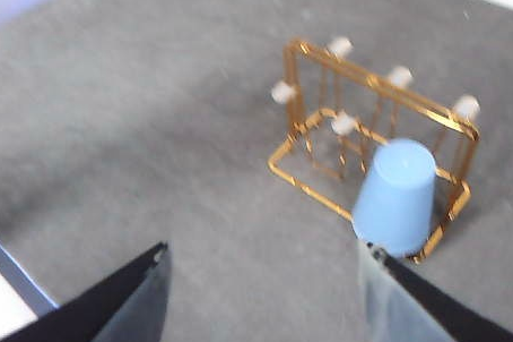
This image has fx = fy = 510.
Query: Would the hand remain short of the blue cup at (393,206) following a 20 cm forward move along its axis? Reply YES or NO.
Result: YES
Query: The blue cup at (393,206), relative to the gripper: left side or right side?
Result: right
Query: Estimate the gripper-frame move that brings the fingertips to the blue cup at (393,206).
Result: right: 11.4 cm / down: 14.5 cm / forward: 31.5 cm
